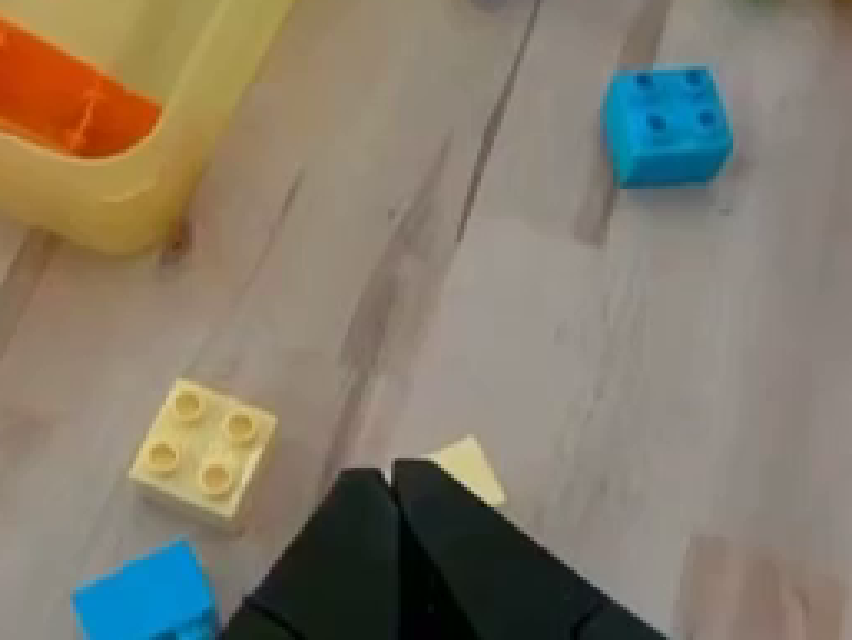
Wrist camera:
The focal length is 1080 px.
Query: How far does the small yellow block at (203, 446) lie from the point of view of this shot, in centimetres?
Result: Estimated at 29.6 centimetres.
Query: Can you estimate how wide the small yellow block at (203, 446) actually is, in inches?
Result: Best guess: 1.2 inches.
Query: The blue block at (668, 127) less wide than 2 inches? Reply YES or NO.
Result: YES
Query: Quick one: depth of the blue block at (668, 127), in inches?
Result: Looks like 13.1 inches.
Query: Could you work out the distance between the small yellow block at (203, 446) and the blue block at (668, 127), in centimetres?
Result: About 17.3 centimetres, straight-line.
